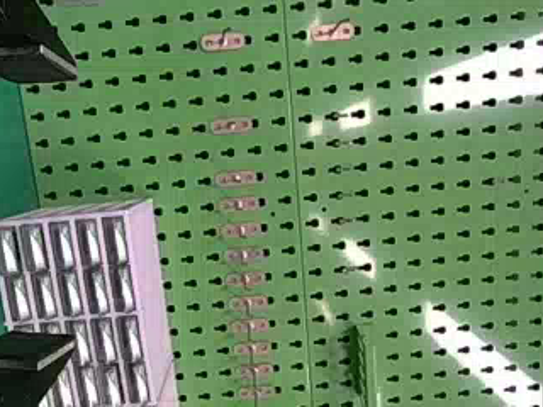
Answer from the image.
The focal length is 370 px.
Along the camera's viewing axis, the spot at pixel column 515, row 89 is 71.2 cm out.
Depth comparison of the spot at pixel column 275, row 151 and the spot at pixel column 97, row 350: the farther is the spot at pixel column 275, row 151.
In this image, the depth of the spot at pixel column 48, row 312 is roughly 55.1 cm.
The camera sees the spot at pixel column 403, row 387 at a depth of 78.6 cm.
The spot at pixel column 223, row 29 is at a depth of 65.8 cm.
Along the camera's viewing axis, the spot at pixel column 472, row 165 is 72.7 cm out.
